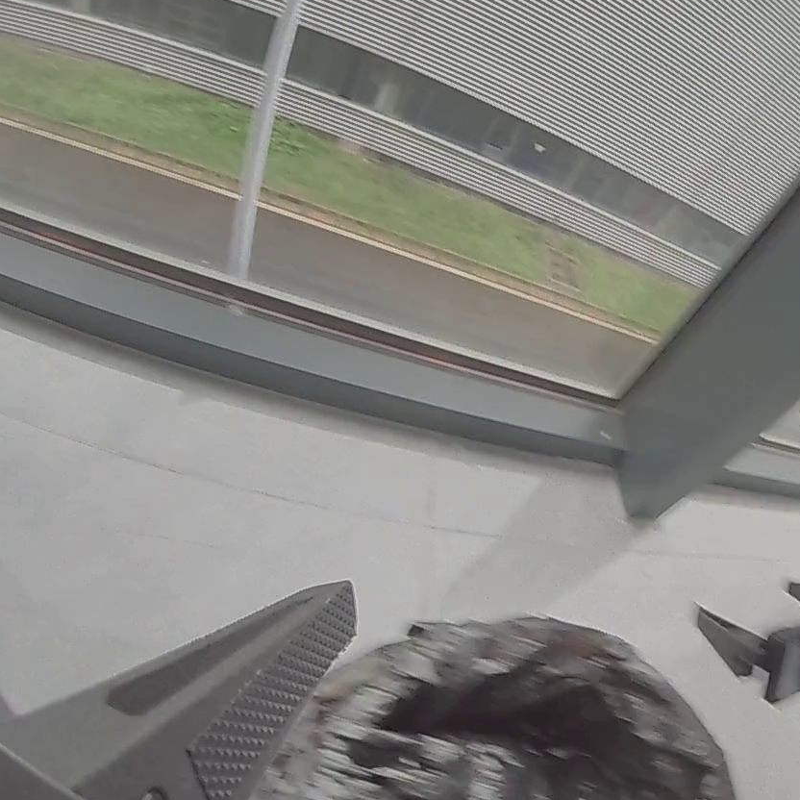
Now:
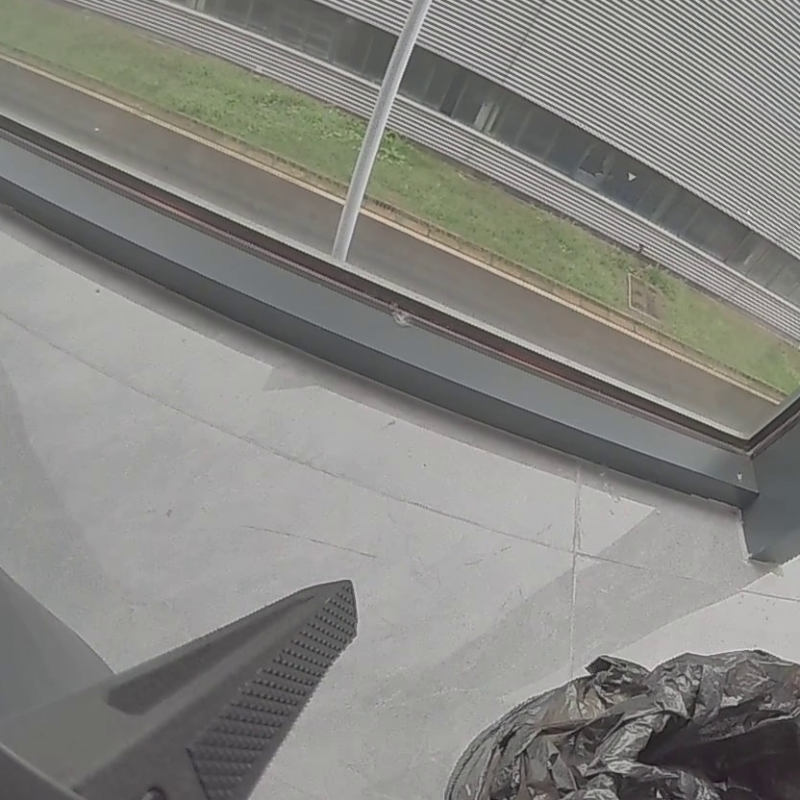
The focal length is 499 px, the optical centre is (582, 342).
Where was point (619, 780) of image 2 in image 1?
[353, 744]
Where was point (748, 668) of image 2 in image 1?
[516, 632]
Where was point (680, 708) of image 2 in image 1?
[426, 673]
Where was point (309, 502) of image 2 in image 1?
[158, 500]
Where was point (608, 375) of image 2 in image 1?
[460, 346]
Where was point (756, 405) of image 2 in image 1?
[632, 363]
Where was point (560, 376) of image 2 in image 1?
[409, 352]
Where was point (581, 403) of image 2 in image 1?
[431, 376]
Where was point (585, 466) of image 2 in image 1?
[443, 440]
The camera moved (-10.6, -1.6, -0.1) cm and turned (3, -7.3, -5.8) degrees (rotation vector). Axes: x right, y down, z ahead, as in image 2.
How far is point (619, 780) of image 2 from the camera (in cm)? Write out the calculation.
In image 1: (353, 744)
Lens distortion: too large to triangulate
Depth by eye ≈ 16.1 cm
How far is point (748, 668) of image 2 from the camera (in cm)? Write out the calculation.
In image 1: (516, 632)
Lens distortion: too large to triangulate
Depth by eye ≈ 22.6 cm
